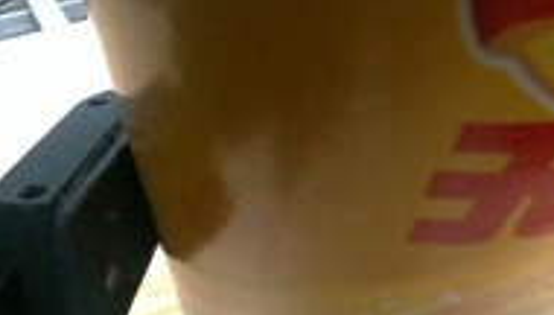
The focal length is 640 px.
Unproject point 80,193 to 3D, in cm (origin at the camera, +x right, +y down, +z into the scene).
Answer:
(-2.3, 0.4, 7.8)

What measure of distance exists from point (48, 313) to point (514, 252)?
54 millimetres

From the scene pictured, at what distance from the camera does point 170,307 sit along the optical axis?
304 mm

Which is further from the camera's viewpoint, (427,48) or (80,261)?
(80,261)

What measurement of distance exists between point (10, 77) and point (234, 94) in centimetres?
43.1

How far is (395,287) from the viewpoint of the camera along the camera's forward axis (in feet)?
0.219

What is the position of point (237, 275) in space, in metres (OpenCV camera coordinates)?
(-0.004, 0.014, 0.074)

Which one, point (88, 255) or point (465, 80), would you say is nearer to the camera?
point (465, 80)

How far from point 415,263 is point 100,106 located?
0.056 meters

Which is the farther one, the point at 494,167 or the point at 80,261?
the point at 80,261

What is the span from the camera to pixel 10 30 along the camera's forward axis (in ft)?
5.519

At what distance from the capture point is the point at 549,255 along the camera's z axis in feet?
0.217

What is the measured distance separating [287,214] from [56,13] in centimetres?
177.6

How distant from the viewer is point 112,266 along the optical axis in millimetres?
86

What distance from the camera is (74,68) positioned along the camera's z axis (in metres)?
0.450

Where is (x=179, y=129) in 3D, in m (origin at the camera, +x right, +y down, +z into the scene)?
(-0.009, -0.003, 0.062)

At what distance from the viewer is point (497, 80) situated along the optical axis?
0.155 feet

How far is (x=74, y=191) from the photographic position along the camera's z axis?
0.256 ft

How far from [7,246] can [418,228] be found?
1.86 inches

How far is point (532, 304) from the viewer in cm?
7.4
